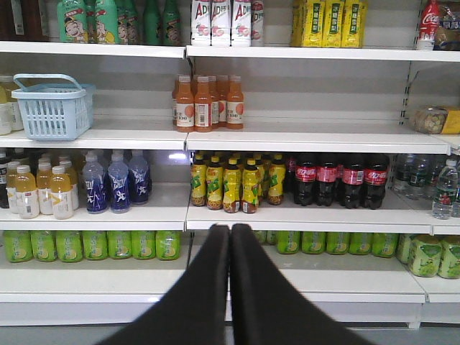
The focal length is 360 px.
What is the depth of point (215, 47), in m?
1.070
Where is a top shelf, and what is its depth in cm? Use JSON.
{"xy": [302, 54], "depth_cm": 107.8}
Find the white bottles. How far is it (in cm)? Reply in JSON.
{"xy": [226, 20], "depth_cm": 114.5}
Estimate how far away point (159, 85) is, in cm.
145.6
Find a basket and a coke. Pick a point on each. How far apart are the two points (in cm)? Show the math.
Basket: at (52, 108), depth ~ 107.6 cm
Coke: at (429, 20), depth ~ 112.9 cm
Offset across the image ~ 119.5 cm
Depth offset = 112.9 - 107.6 = 5.3 cm
Distance = sqrt(offset across the image**2 + depth offset**2) = sqrt(119.5**2 + 5.3**2) = 119.6 cm
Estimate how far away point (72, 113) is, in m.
1.104
